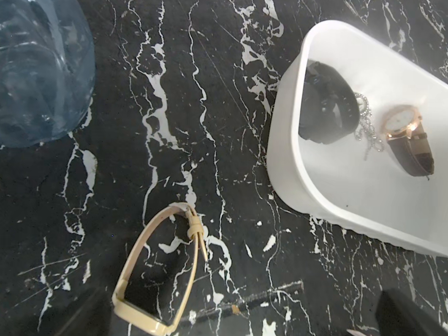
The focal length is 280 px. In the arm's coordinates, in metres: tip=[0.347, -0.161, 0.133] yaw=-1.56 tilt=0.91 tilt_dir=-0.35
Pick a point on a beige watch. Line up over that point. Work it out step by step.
Beige watch: pixel (156, 272)
Where the gripper would land: (175, 279)
Gap right in the image ≈ -0.014 m
Gap up in the image ≈ 0.004 m
Image right, in the arm's axes = (cos(yaw), sin(yaw)) = (cos(-1.56), sin(-1.56)) = (0.011, -1.000)
Image up, in the arm's axes = (-sin(yaw), cos(yaw)) = (1.000, 0.011)
Move = gap right × image right + gap up × image up = -0.014 × (0.011, -1.000) + 0.004 × (1.000, 0.011) = (0.004, 0.014) m
New position = tip + move = (0.347, -0.161) + (0.004, 0.014) = (0.351, -0.147) m
Distance to move = √(0.004² + 0.014²) = 0.015 m
Lined up before the move (within 0.02 m)? 0.015 < 0.02, so yes
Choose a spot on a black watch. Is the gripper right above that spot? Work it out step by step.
Black watch: pixel (327, 110)
Where the gripper would land: (175, 279)
Gap right in the image ≈ 0.104 m
Gap up in the image ≈ 0.120 m
Image right, in the arm's axes = (cos(yaw), sin(yaw)) = (cos(-1.56), sin(-1.56)) = (0.011, -1.000)
Image up, in the arm's axes = (-sin(yaw), cos(yaw)) = (1.000, 0.011)
Move = gap right × image right + gap up × image up = 0.104 × (0.011, -1.000) + 0.120 × (1.000, 0.011) = (0.121, -0.103) m
New position = tip + move = (0.347, -0.161) + (0.121, -0.103) = (0.468, -0.264) m
Distance to move = √(0.121² + (-0.103)²) = 0.159 m
Lined up (within 0.02 m)? 0.159 ≥ 0.02, so no
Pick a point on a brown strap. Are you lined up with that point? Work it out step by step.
Brown strap: pixel (406, 132)
Where the gripper would land: (175, 279)
Gap right in the image ≈ 0.223 m
Gap up in the image ≈ 0.127 m
Image right, in the arm's axes = (cos(yaw), sin(yaw)) = (cos(-1.56), sin(-1.56)) = (0.011, -1.000)
Image up, in the arm's axes = (-sin(yaw), cos(yaw)) = (1.000, 0.011)
Move = gap right × image right + gap up × image up = 0.223 × (0.011, -1.000) + 0.127 × (1.000, 0.011) = (0.129, -0.222) m
New position = tip + move = (0.347, -0.161) + (0.129, -0.222) = (0.476, -0.383) m
Distance to move = √(0.129² + (-0.222)²) = 0.257 m
Lined up (within 0.02 m)? 0.257 ≥ 0.02, so no
